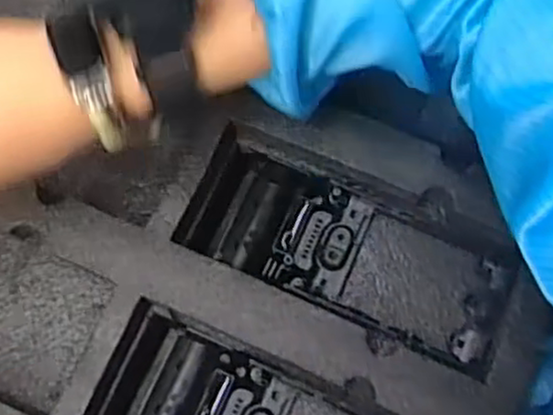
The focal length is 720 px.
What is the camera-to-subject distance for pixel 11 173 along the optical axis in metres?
0.338

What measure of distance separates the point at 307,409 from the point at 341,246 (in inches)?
3.78

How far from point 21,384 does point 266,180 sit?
0.195m

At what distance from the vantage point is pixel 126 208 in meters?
0.439

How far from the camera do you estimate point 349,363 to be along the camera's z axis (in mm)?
393

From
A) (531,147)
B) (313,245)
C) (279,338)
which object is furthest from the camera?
(313,245)

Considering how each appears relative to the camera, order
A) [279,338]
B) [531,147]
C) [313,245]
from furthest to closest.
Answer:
[313,245] → [279,338] → [531,147]

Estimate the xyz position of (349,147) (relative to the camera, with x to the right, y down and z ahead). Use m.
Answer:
(0.044, -0.036, 0.429)

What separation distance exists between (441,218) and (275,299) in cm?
11.6

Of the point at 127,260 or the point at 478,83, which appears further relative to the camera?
the point at 127,260

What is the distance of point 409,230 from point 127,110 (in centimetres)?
19.1

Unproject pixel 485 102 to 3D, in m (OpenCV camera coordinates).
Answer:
(0.099, -0.050, 0.342)

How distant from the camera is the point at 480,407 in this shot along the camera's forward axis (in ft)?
1.262

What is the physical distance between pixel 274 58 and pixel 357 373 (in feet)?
0.574

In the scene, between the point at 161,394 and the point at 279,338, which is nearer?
the point at 279,338

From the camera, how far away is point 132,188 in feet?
1.449

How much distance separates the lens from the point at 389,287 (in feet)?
1.403

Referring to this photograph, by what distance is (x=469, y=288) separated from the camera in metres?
0.424

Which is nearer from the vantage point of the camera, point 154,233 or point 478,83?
point 478,83

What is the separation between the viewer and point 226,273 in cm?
40.6

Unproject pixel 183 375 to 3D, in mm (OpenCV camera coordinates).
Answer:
(-58, 106, 456)

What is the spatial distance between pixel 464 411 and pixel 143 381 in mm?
200

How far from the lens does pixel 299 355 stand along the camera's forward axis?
394mm
